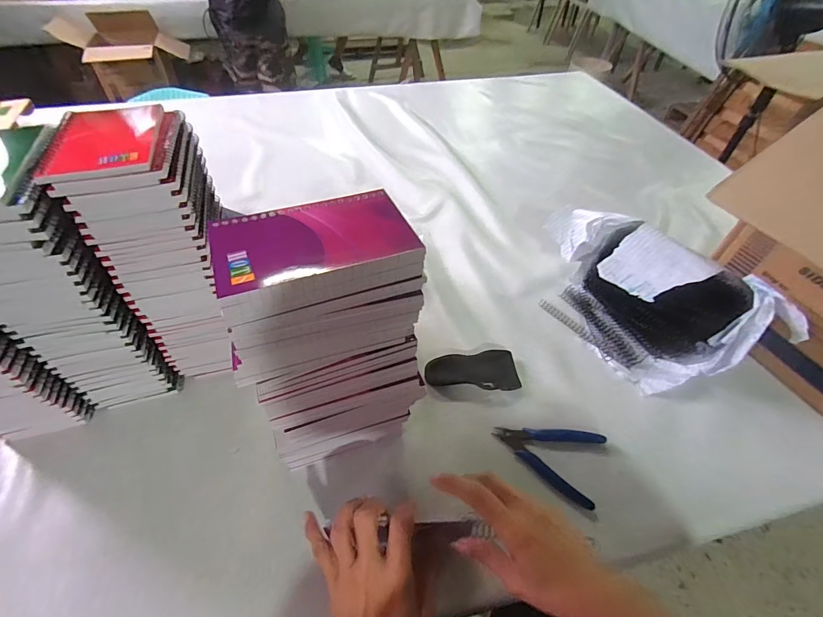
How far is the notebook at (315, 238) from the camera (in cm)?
26.5
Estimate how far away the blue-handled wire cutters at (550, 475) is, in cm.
44.1
